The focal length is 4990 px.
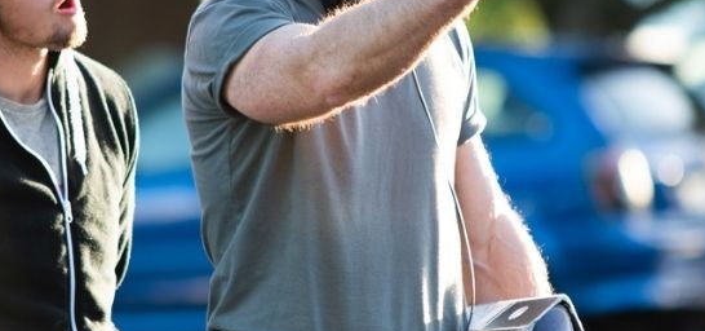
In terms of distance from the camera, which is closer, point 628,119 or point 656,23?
point 628,119

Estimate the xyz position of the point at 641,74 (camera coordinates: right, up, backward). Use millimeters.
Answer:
(1379, 435, -23880)

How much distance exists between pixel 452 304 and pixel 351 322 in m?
0.32

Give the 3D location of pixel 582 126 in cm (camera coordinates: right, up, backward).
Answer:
(104, 18, -2266)

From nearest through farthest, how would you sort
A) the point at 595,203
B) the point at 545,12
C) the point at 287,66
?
the point at 287,66, the point at 595,203, the point at 545,12

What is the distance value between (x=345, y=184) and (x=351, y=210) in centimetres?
4

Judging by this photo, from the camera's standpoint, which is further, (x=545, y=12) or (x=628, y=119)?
(x=545, y=12)

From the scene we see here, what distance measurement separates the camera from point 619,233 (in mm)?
22570

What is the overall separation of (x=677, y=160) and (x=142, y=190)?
253 cm

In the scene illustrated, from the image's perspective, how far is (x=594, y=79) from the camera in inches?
915

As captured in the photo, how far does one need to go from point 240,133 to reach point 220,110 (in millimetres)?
47

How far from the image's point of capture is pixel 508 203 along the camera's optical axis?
8302 mm

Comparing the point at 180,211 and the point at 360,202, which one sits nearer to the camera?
the point at 360,202

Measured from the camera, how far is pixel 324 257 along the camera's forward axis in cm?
741

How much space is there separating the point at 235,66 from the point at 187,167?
15779mm

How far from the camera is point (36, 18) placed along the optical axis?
7.61m

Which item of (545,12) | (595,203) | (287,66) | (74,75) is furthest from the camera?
(545,12)

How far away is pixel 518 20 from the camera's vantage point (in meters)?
52.5

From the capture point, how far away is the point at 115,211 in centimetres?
801

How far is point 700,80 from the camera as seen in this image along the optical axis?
90.9 feet

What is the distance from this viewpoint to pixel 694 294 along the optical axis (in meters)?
23.2

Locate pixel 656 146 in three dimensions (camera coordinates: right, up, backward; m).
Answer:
(1.40, 0.09, -23.07)

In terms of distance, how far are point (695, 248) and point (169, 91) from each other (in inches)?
103
